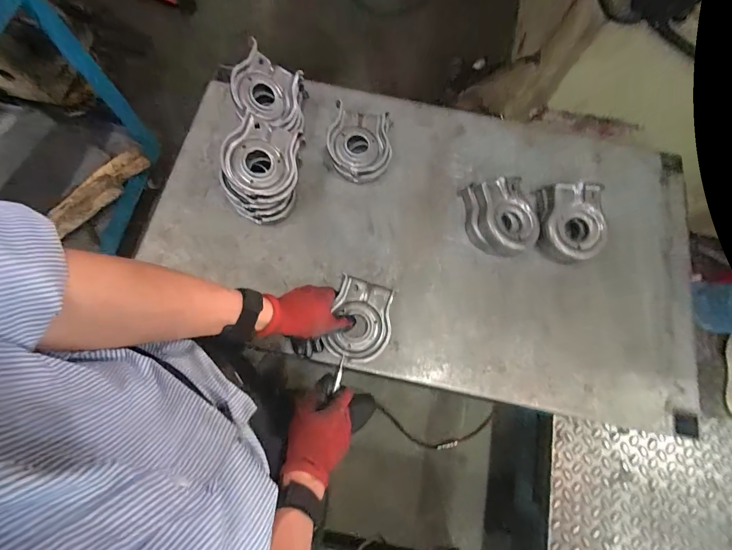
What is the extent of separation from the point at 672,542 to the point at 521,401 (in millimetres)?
774

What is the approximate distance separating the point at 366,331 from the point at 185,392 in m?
0.28

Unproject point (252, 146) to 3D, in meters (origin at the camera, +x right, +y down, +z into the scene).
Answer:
(-0.174, -0.196, 0.525)

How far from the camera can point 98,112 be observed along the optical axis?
1561 millimetres

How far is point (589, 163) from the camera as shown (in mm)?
594

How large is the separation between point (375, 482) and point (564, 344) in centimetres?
88.8

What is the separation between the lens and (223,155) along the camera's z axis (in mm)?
497

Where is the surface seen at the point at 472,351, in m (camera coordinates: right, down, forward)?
(0.165, 0.119, 0.534)

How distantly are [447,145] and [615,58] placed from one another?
0.943 feet

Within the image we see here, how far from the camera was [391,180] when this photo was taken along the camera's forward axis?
1.998 ft

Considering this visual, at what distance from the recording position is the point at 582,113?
2.240 feet

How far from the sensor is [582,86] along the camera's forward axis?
619 mm

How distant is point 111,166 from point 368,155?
3.401 feet

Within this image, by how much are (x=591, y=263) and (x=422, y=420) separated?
2.860ft

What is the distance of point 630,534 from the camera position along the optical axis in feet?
2.77

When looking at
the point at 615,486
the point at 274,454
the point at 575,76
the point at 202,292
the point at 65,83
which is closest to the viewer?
the point at 202,292

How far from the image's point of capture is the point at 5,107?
1.25 m

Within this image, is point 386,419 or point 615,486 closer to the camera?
point 615,486

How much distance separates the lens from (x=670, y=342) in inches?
21.45

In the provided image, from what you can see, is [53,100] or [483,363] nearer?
[483,363]

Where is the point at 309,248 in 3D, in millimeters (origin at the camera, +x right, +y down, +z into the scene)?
(-93, -43, 564)

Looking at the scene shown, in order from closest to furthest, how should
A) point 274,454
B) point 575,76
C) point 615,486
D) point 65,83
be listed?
point 274,454 → point 575,76 → point 615,486 → point 65,83

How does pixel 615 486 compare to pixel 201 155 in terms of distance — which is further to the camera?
pixel 615 486
